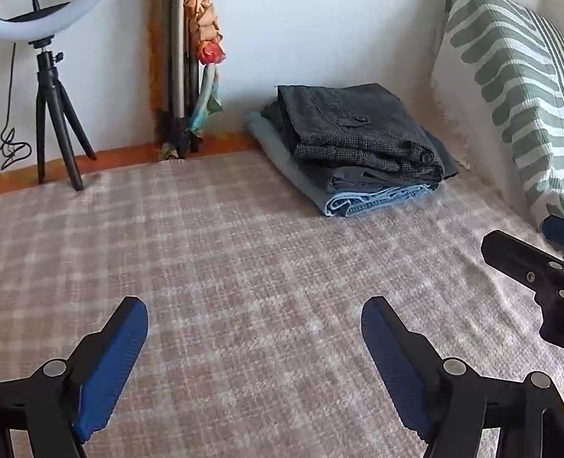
Would you say the green-and-white striped pillow at (524, 82) or the checked blanket at (208, 264) is farther from the camera?
green-and-white striped pillow

For this image, is the camera closer to point (198, 147) or not, when compared with the coloured scarf at (203, 17)?
no

What's the camera depth reading for point (193, 45)? Use inches.
15

Pick the farther one: point (163, 123) or point (58, 211).
point (163, 123)

Q: distance between the green-and-white striped pillow at (524, 82) and the coloured scarf at (203, 17)? Use inches.
22

